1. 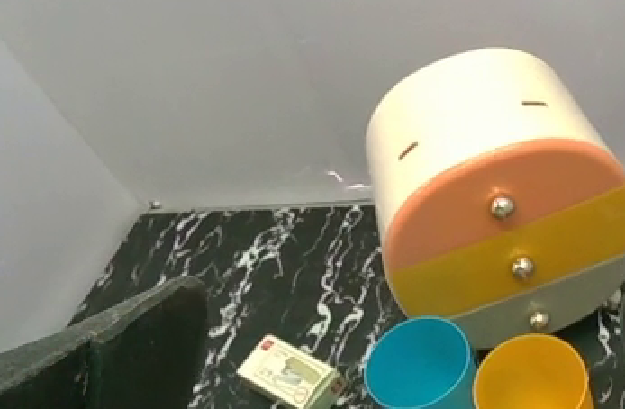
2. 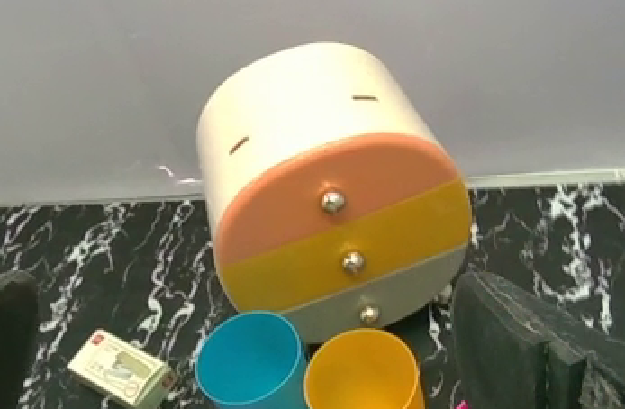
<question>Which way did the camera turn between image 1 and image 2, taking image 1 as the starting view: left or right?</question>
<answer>Right</answer>
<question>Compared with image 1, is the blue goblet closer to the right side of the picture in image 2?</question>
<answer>No</answer>
